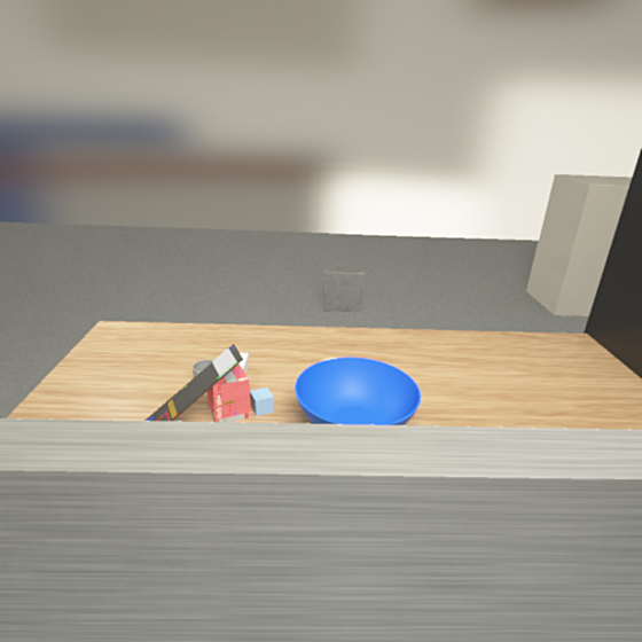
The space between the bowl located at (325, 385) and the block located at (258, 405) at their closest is 0.046 m.
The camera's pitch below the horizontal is 25°.
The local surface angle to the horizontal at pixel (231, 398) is 90°.
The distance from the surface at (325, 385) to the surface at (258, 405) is 0.113 m.
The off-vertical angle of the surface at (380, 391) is 41°.
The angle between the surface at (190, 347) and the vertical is 90°.
